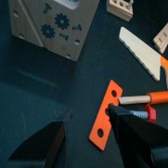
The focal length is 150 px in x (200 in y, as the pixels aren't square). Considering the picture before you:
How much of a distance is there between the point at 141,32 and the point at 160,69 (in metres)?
0.094

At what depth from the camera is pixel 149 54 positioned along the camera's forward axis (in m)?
0.385

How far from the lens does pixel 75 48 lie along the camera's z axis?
0.275 meters

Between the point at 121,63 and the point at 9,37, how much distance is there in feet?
0.776

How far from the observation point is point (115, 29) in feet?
1.244

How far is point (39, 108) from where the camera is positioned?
9.65 inches

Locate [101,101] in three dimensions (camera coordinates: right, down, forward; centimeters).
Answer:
(3.5, 2.6, 28.8)

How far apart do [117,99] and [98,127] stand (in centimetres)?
6.3

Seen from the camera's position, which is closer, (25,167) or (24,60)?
(25,167)

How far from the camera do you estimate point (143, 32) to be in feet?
1.382

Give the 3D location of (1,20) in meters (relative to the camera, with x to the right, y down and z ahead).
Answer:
(-0.154, -0.089, 0.277)

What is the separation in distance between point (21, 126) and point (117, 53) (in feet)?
0.788

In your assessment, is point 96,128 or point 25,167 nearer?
point 25,167

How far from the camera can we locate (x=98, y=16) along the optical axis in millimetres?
371

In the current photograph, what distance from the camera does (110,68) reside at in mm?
326

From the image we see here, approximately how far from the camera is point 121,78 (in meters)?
0.327

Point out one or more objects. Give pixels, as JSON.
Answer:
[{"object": "orange strip", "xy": [108, 115]}]

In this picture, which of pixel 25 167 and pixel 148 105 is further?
pixel 148 105
